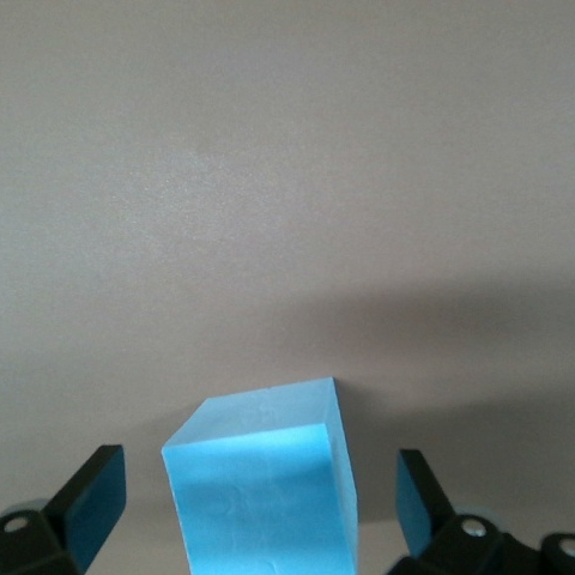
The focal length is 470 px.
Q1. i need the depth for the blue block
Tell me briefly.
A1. Around 5.7 in.

